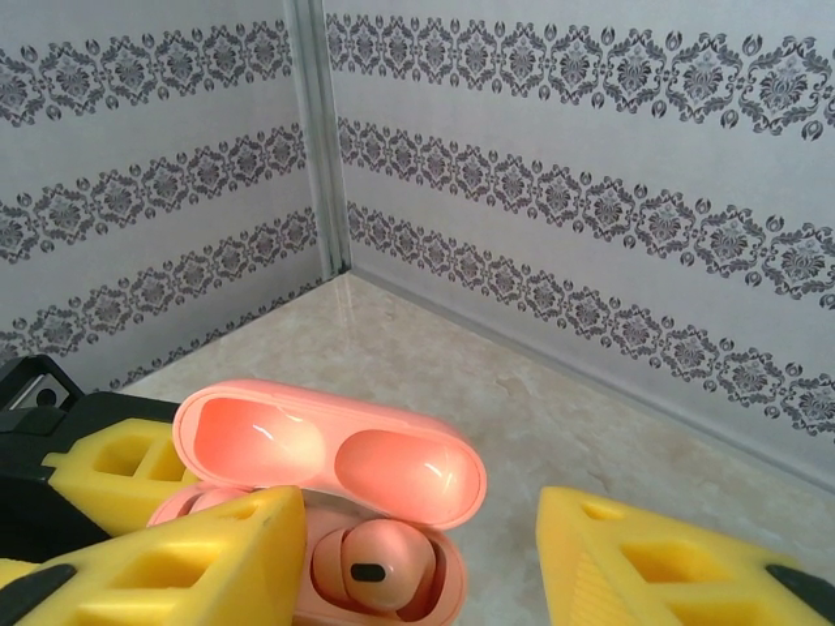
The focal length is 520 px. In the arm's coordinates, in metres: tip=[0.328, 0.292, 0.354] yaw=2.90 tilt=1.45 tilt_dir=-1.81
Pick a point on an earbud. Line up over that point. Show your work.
Earbud: pixel (375, 566)
Going straight down, the gripper lands at: (421, 523)
Gap right in the image ≈ -0.007 m
Gap up in the image ≈ -0.009 m
Image right, in the arm's axes = (cos(yaw), sin(yaw)) = (cos(2.90), sin(2.90)) = (-0.971, 0.239)
Image up, in the arm's axes = (-sin(yaw), cos(yaw)) = (-0.239, -0.971)
Move = gap right × image right + gap up × image up = -0.007 × (-0.971, 0.239) + (-0.009) × (-0.239, -0.971) = (0.009, 0.007) m
Target = tip + move = (0.328, 0.292) + (0.009, 0.007) = (0.337, 0.299) m
Length of the move = √(0.009² + 0.007²) = 0.011 m
Lined up already (within 0.02 m)? 0.011 < 0.02, so yes
